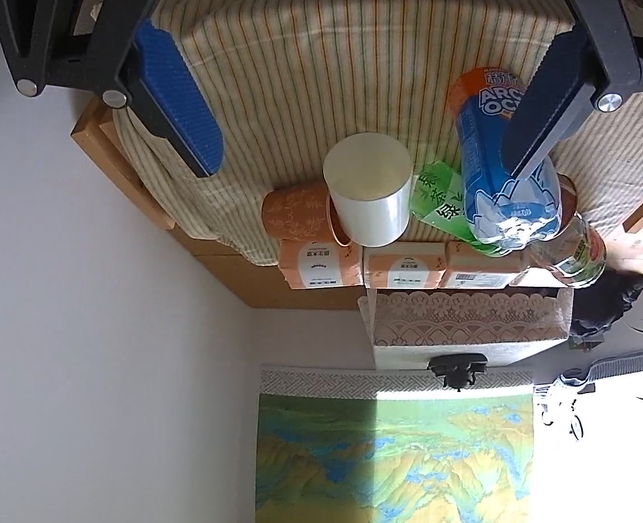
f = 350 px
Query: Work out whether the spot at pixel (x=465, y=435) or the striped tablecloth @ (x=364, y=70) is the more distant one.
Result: the spot at pixel (x=465, y=435)
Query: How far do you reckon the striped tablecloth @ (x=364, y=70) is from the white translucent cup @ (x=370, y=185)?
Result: 9.3 centimetres
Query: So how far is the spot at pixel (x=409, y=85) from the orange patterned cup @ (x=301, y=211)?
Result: 15.9 centimetres
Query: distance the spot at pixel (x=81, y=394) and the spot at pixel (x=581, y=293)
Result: 180.2 centimetres
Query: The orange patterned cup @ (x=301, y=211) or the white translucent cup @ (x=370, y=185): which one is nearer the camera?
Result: the white translucent cup
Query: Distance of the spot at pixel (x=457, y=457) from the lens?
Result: 148.7 centimetres
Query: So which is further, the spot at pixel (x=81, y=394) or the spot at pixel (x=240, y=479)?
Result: the spot at pixel (x=240, y=479)
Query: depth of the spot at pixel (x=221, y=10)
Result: 19.8 centimetres
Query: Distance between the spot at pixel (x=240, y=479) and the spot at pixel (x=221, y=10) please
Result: 197.5 centimetres
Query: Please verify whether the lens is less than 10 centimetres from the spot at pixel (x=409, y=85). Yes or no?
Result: no
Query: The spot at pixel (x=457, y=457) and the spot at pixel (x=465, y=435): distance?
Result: 12.1 centimetres
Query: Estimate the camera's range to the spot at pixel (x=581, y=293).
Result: 118.5 centimetres
